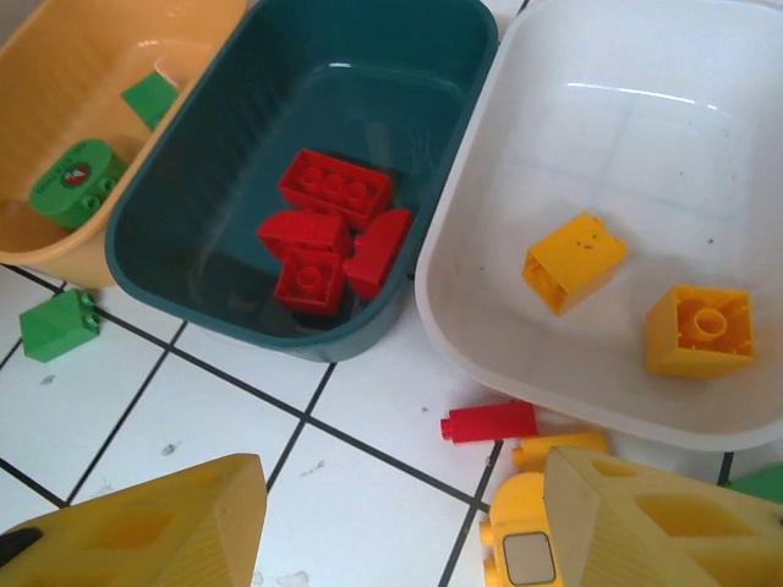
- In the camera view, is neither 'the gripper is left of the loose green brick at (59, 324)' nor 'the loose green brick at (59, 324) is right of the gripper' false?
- no
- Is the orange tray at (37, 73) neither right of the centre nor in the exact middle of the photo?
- yes
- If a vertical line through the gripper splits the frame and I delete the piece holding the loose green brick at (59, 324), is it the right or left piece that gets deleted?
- left
